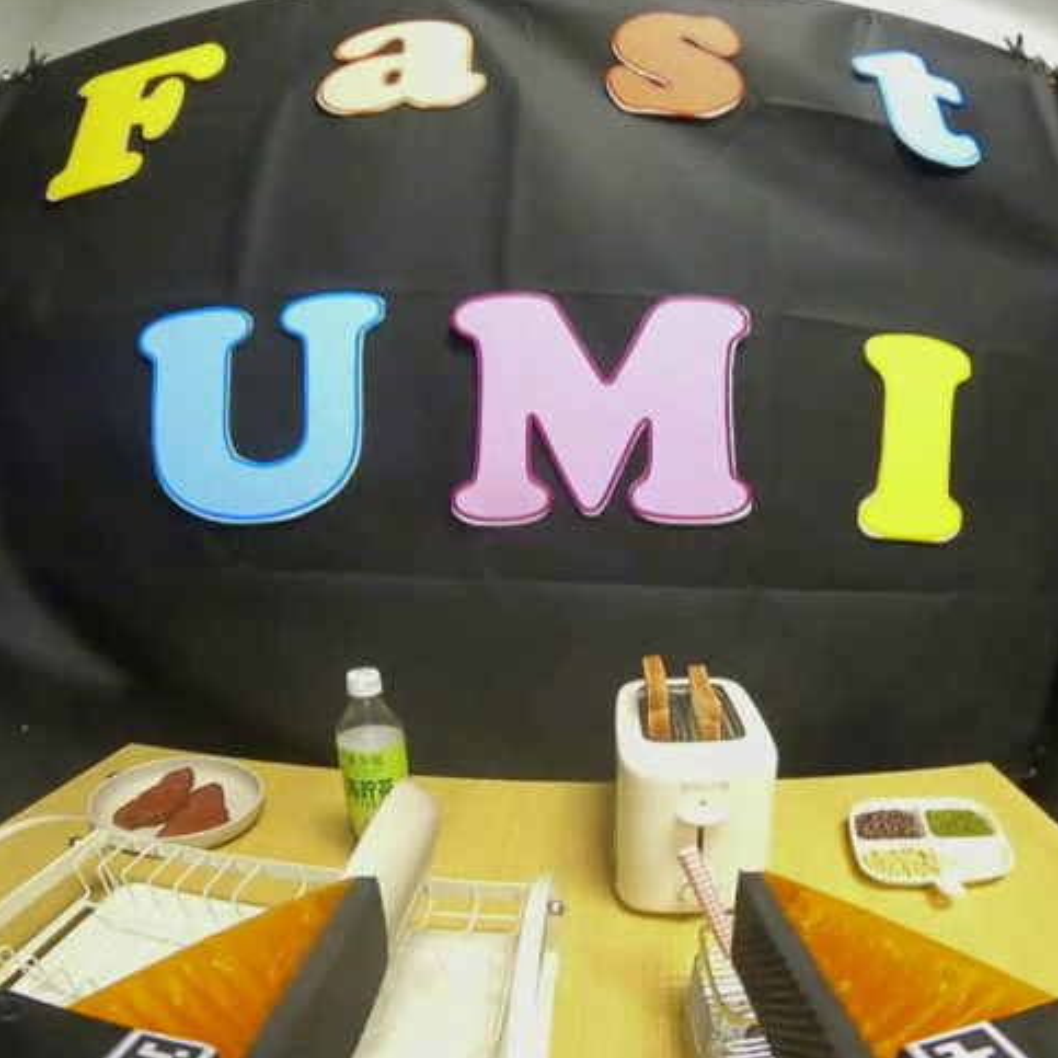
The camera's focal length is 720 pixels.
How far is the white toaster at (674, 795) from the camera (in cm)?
54.0
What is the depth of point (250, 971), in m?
0.096
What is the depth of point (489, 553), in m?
0.821
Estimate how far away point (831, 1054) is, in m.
0.075
